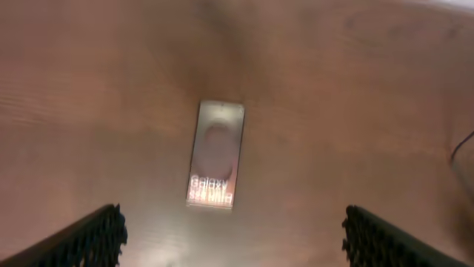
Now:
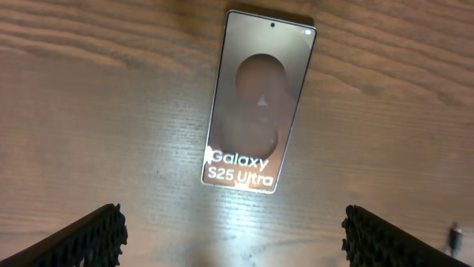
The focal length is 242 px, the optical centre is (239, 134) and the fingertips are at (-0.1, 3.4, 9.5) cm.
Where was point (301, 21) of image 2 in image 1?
[237, 105]
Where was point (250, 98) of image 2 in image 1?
[213, 146]
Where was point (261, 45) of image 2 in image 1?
[217, 118]
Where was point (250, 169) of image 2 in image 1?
[216, 189]
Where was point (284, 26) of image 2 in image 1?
[228, 107]
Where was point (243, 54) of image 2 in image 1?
[207, 123]
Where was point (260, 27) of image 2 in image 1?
[216, 109]
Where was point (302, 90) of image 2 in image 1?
[242, 140]
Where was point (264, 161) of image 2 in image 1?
[225, 182]
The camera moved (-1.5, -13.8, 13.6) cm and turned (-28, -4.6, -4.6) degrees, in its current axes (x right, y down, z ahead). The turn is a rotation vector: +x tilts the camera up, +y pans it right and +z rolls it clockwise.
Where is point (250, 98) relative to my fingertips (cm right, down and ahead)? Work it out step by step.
Same point in image 1: (213, 146)
Lens distortion: small
Corrected for the turn = (213, 146) rotated by (28, 4.6, 4.6) degrees = (235, 19)
Disparity in y = 19 − 98 = -79 px
Pixels from centre = 19 − 134 = -115 px
Depth = (focal length × move down − pixels from centre × move ahead) ÷ disparity = (242 × (-13.8) − (-115) × 13.6) ÷ (-79) = (-3339.6 − (-1564)) ÷ (-79) = -1775.6 ÷ (-79) = 22.5 cm
Right of the camera = (x − centre x) × depth ÷ focal length = (250 − 239) × 22.5 ÷ 242 = 1.0 cm
Down from the camera = (y − centre y) × depth ÷ focal length = (98 − 134) × 22.5 ÷ 242 = -3.3 cm
From the fingertips = (right, down, depth) − fingertips = (1.0, -3.3, 22.5) − (-0.1, 3.4, 9.5) = (1.1, -6.7, 13.0) cm
Between the fingers? no
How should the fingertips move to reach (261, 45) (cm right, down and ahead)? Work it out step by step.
Same point in image 1: (217, 118)
Lens distortion: small
Corrected for the turn = (217, 118) rotated by (28, 4.6, 4.6) degrees = (242, -17)
Disparity in y = -17 − 45 = -62 px
Pixels from centre = -17 − 134 = -151 px
Depth = (focal length × move down − pixels from centre × move ahead) ÷ disparity = (242 × (-13.8) − (-151) × 13.6) ÷ (-62) = (-3339.6 − (-2053.6)) ÷ (-62) = -1286 ÷ (-62) = 20.7 cm
Right of the camera = (x − centre x) × depth ÷ focal length = (261 − 239) × 20.7 ÷ 242 = 1.9 cm
Down from the camera = (y − centre y) × depth ÷ focal length = (45 − 134) × 20.7 ÷ 242 = -7.6 cm
From the fingertips = (right, down, depth) − fingertips = (1.9, -7.6, 20.7) − (-0.1, 3.4, 9.5) = (2.0, -11.0, 11.2) cm
Between the fingers? no
